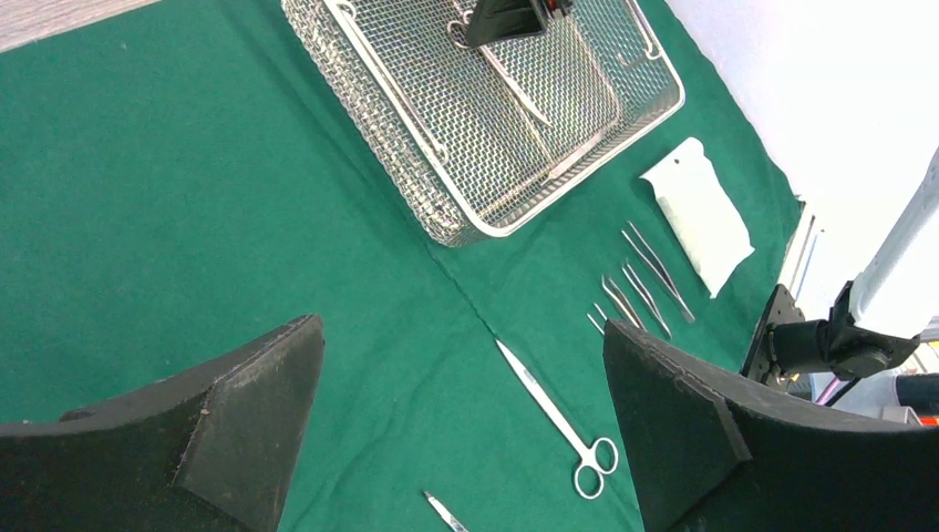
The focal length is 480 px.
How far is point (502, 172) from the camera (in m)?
0.435
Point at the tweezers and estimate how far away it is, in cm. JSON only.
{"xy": [653, 263], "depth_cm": 52.1}
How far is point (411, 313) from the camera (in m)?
0.356
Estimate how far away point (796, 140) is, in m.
0.730
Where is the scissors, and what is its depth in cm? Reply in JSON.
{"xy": [588, 451], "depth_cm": 41.0}
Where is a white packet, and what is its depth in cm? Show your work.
Pixel: (702, 215)
Opposite edges: (668, 155), (733, 268)
Size in the image = √((733 − 668)² + (268 − 155)²) = 130 px
Real size ≈ 15.3 cm
Distance = focal length × real size ÷ size in the image = 480 × 15.3 ÷ 130 = 56.5 cm
